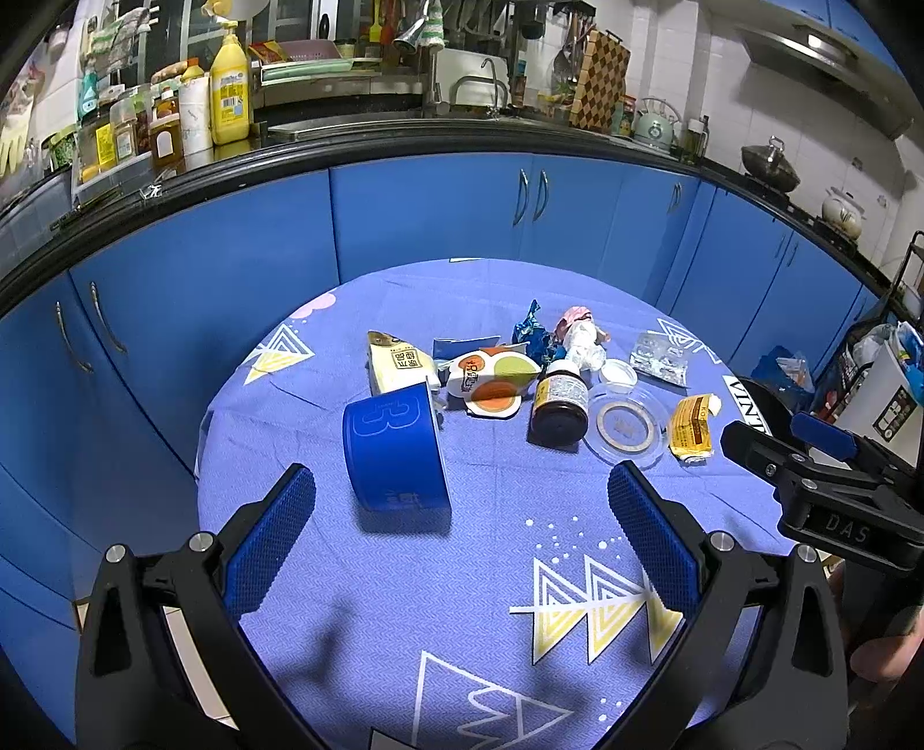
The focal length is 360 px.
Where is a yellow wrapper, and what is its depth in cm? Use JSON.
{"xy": [692, 427], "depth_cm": 26.6}
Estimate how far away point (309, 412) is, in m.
0.279
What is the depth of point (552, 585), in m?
0.194
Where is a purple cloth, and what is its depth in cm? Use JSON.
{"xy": [462, 577], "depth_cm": 19.6}
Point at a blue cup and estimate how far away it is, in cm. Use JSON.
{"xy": [396, 456], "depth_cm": 17.8}
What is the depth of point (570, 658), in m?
0.157
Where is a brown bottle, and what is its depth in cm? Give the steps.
Pixel: (559, 404)
Edge pixels: (533, 399), (588, 410)
Size in pixels = sqrt((588 - 533)**2 + (410 - 399)**2) = 56 px
True size ~ 4.3 cm
Distance = focal length * true size / size in pixels = 360 * 4.3 / 56 = 27.6 cm
